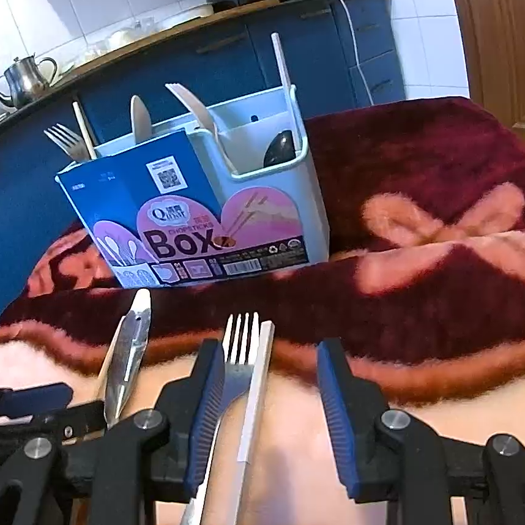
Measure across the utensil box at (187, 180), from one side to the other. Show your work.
Actual span ≈ 13.0 cm
Opposite edges: (171, 118), (213, 280)
Span in pixels = √((213 − 171)² + (280 − 118)²) = 167 px
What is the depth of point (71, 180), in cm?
24.7
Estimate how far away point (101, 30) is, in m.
0.996
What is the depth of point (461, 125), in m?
0.362
